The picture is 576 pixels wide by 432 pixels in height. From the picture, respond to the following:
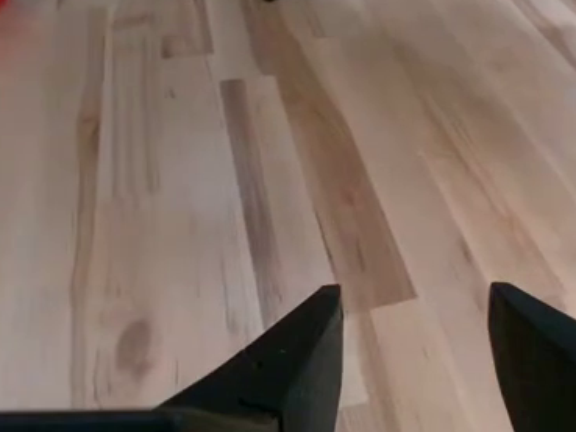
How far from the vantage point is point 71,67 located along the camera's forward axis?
0.44 meters

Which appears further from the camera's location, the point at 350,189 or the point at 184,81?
the point at 184,81

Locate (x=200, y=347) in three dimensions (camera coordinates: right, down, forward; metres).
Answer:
(-0.044, 0.068, 0.274)

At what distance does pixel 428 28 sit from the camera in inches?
18.59

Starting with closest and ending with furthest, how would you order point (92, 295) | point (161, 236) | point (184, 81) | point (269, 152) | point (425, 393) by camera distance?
point (425, 393), point (92, 295), point (161, 236), point (269, 152), point (184, 81)

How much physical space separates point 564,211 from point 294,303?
0.631 feet

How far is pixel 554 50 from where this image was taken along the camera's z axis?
0.45 metres

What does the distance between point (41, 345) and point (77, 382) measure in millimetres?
31

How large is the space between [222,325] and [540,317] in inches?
8.62

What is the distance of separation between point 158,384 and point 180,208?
0.12m

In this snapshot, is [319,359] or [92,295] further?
[92,295]

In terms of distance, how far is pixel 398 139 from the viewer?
1.222 ft

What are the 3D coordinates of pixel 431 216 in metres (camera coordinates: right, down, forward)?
(0.094, 0.000, 0.322)

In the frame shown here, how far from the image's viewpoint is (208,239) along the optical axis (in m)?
0.32

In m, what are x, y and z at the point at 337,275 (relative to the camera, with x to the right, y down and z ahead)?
(0.030, 0.035, 0.298)

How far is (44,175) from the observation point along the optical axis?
36.2 cm

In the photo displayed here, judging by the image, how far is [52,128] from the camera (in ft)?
1.29

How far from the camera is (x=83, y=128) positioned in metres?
0.39

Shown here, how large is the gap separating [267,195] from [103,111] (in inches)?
5.97

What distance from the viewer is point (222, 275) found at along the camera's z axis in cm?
30.3

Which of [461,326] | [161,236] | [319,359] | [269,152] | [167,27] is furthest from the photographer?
[167,27]

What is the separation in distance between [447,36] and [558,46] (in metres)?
0.11

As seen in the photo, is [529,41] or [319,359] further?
[529,41]
